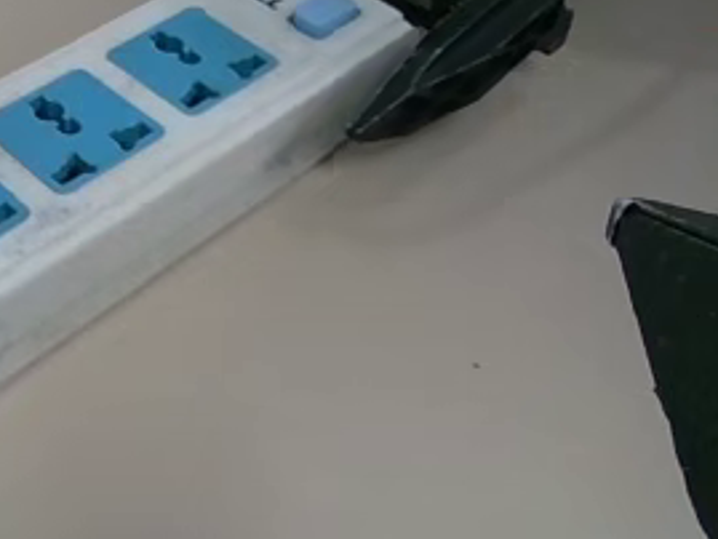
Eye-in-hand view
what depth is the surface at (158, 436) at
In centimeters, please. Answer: About 23.6cm from the camera.
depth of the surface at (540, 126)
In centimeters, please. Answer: It's roughly 32.9cm from the lens.
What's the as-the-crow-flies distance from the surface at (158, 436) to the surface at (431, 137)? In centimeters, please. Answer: Somewhere around 12.9cm.
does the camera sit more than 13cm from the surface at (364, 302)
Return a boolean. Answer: True
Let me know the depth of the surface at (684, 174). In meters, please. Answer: The surface at (684, 174) sits about 0.324m away.
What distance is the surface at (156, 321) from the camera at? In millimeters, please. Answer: 255mm from the camera.
